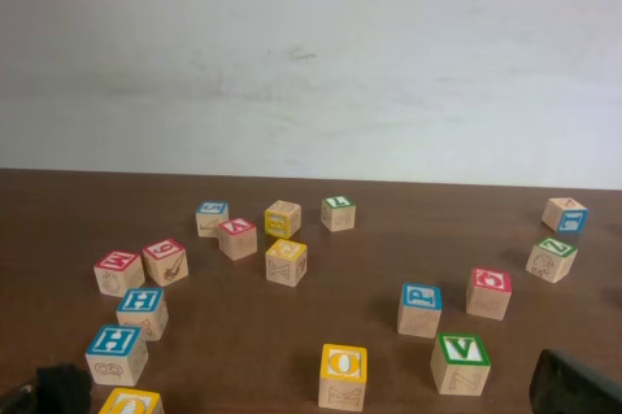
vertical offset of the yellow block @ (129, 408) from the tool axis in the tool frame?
13.4 centimeters down
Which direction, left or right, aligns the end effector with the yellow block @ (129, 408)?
left
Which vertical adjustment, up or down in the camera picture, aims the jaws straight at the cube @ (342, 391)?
down
